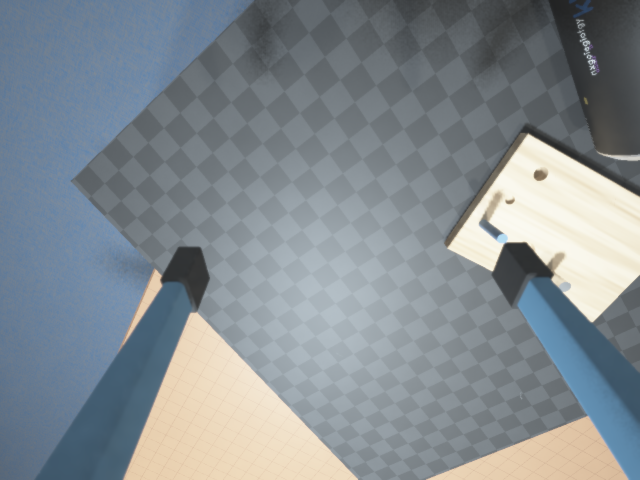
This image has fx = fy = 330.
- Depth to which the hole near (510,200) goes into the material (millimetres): 3
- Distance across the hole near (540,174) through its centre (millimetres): 8
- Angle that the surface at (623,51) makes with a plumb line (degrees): 31
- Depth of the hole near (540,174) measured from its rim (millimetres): 8
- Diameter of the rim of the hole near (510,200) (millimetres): 6
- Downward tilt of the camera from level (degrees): 69
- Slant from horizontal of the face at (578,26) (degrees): 81
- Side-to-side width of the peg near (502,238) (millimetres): 6
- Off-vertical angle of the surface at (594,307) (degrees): 90
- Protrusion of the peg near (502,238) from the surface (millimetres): 27
